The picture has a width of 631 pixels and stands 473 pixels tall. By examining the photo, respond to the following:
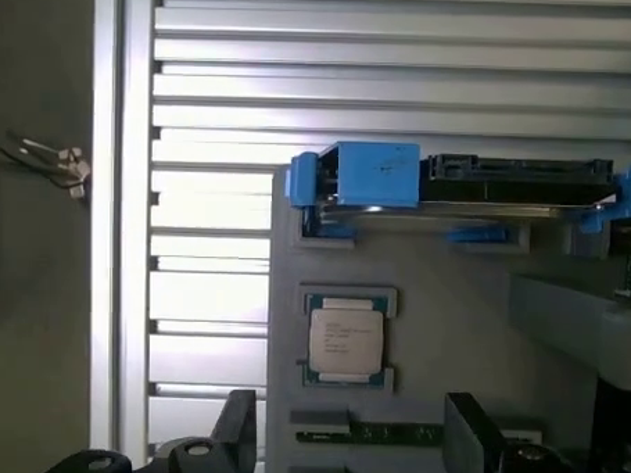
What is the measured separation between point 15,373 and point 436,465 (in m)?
1.128

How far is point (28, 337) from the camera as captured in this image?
116.8 centimetres

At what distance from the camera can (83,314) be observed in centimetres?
116.1

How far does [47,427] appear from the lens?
117.2 cm

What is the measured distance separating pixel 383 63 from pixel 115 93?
0.165m

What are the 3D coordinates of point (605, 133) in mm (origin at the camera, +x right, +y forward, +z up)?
(175, 332, 62)

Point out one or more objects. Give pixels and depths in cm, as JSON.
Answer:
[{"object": "cpu", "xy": [344, 336], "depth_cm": 31.8}, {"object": "hard drive", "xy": [472, 183], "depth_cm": 18.0}, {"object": "grey fixture", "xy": [444, 330], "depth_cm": 32.9}]

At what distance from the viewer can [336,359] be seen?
12.46 inches

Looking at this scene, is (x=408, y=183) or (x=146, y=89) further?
(x=146, y=89)

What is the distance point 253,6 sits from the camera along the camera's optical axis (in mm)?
333

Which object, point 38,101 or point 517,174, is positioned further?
point 38,101

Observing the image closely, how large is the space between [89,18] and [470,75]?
1.051 meters

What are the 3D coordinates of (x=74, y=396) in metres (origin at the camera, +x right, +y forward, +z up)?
(-0.528, 1.167, -0.349)

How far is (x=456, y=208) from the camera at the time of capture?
188mm

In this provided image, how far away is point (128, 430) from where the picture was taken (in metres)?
0.338

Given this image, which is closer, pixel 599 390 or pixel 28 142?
pixel 599 390

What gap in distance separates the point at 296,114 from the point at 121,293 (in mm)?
156

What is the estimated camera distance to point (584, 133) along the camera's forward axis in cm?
33.2
